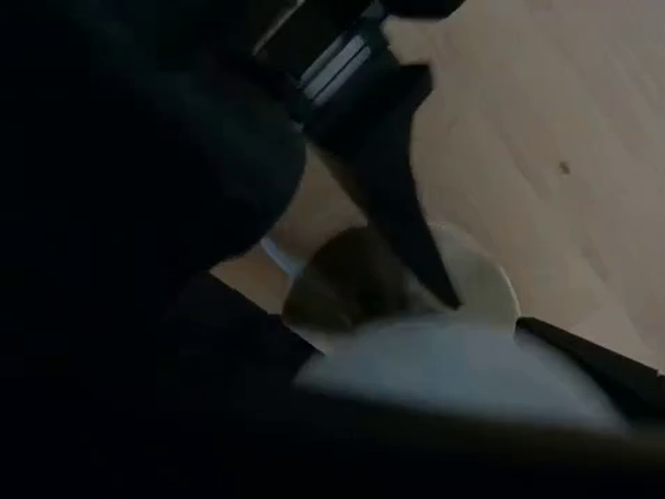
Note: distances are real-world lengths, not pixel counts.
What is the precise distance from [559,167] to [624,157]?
2.6cm

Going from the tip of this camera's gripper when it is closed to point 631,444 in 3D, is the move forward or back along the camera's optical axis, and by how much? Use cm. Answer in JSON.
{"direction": "back", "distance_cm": 4.1}

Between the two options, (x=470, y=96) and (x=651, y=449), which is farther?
(x=470, y=96)

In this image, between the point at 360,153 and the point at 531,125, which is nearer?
the point at 360,153

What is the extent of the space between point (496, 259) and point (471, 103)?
2.53 inches

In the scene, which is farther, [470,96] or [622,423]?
[470,96]

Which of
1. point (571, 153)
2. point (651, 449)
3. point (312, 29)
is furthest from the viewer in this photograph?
point (571, 153)

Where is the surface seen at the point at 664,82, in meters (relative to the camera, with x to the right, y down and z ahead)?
(0.132, -0.067, 0.171)

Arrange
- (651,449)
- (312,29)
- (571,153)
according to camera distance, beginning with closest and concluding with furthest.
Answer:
(651,449)
(312,29)
(571,153)

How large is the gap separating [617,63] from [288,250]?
0.153 metres

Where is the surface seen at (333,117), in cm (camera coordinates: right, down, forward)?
(0.0, -2.8, 9.6)

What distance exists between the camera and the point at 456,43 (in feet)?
0.589

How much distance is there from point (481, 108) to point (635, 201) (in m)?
0.073

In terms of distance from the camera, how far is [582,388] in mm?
80

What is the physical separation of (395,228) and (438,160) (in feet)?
0.258

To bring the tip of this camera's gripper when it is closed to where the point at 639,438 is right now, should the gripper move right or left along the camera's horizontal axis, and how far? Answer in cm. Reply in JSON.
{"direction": "right", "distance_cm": 3.0}

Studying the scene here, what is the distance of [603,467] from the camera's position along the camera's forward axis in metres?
0.075

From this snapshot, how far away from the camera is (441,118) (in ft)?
0.595

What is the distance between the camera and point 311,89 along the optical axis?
9.6 centimetres

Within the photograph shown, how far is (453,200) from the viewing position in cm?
18.2

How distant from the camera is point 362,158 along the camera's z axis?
97mm

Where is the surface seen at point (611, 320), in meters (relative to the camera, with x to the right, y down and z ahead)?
(0.114, 0.029, 0.178)

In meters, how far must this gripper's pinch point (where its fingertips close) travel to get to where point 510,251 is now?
0.093

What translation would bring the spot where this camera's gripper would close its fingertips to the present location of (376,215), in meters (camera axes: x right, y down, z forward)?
(-0.006, -0.027, 0.003)

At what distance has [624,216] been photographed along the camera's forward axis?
0.575ft

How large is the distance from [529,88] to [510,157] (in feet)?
0.094

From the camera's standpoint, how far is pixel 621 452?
0.070 m
